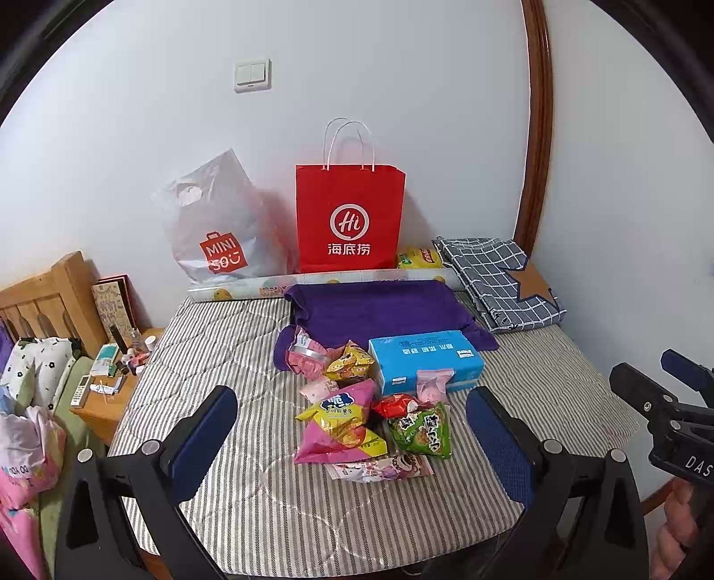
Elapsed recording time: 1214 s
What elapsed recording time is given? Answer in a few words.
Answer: 1214 s
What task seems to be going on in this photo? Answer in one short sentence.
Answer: Grippers seem to be about to pick up or sort items piled on a bed.
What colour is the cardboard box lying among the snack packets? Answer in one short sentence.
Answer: The box is blue.
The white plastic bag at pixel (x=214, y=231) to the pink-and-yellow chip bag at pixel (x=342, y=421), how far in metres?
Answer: 0.451
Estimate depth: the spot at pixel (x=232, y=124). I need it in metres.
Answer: 0.496
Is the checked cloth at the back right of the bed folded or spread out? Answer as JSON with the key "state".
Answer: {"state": "folded"}
